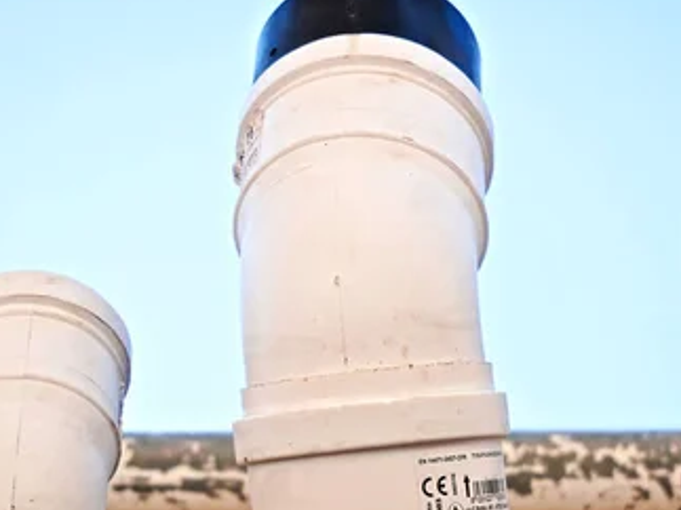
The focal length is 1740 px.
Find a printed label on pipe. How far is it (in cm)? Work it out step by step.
Position in the image: (462, 487)
Opposite edges: (418, 496), (504, 481)
Size in the image = √((504 − 418)² + (496 − 481)²) = 87 px
True size ≈ 4.2 cm
Distance = focal length × true size / size in the image = 1740 × 4.2 / 87 = 84.0 cm
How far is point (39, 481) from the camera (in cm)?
94.0
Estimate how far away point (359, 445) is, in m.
0.835
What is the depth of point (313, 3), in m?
0.942
